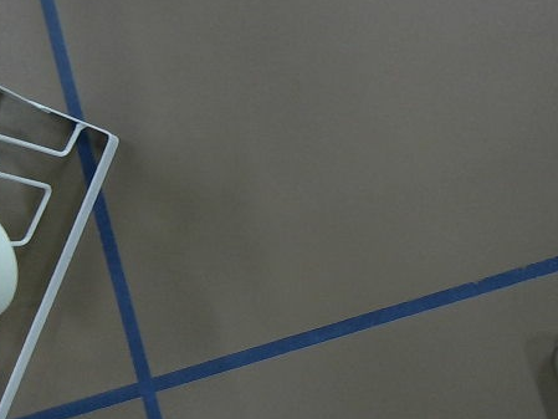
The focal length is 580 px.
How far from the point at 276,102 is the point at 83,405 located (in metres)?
0.25

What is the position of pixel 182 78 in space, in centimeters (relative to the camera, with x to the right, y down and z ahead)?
(-6.9, -9.4, 41.7)

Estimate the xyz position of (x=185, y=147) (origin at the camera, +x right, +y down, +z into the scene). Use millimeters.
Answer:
(-66, -44, 413)

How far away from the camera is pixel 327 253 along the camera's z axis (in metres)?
0.40

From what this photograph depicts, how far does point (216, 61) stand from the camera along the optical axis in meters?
0.42

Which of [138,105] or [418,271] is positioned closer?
[418,271]

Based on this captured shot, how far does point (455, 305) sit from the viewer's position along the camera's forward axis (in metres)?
0.39

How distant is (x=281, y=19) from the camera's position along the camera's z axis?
16.31 inches

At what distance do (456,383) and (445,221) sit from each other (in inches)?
4.28

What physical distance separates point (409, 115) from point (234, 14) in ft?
0.48

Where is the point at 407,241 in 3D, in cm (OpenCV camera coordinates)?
(8.8, 2.2, 39.5)

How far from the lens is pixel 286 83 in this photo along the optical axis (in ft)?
1.35

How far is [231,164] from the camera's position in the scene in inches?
16.11

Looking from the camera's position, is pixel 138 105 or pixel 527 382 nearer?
pixel 527 382

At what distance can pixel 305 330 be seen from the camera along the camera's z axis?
15.61 inches

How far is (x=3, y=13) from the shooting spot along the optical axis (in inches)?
16.98

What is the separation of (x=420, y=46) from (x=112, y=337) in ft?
0.97

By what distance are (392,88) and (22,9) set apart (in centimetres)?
27.6

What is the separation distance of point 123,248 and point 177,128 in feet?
0.30

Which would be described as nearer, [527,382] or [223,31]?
[527,382]

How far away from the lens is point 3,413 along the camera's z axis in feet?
1.33
